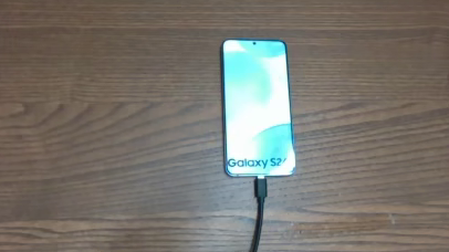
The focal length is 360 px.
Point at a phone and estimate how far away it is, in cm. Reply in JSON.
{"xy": [260, 154], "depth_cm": 38.6}
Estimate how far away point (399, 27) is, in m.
0.451
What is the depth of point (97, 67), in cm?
39.2
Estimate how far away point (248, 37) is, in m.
0.422
